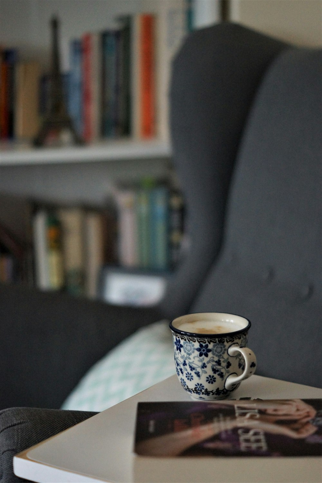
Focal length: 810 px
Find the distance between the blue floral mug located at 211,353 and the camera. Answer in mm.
771 mm

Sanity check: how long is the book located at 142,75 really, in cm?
24.3 cm

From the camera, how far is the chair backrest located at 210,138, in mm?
1177 mm

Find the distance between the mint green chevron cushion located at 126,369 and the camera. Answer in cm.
106.0 cm

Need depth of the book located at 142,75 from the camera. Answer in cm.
159.5 cm

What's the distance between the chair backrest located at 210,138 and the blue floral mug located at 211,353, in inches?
18.9 in

